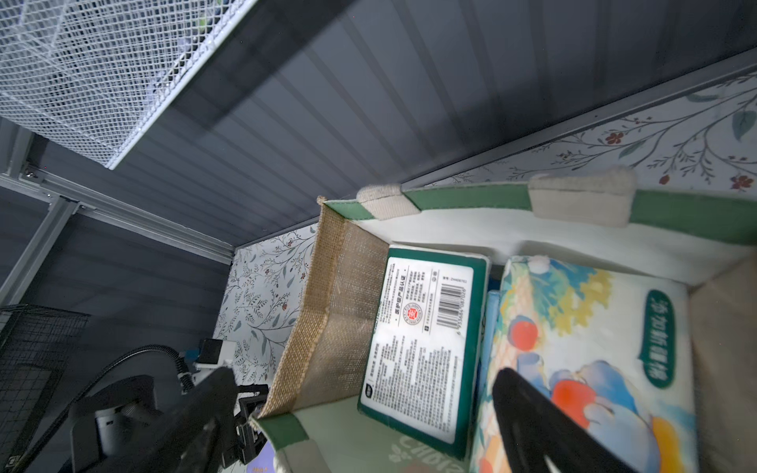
What is the fingertip distance to the dark green-and-white tissue pack at x=426, y=348, in metres?
0.132
remaining gripper advance to the white cartoon-printed tissue pack at x=593, y=327, in metres?
0.048
How far to the side of the end effector does the white cartoon-printed tissue pack at x=593, y=327 lie, in metres?
0.125 right
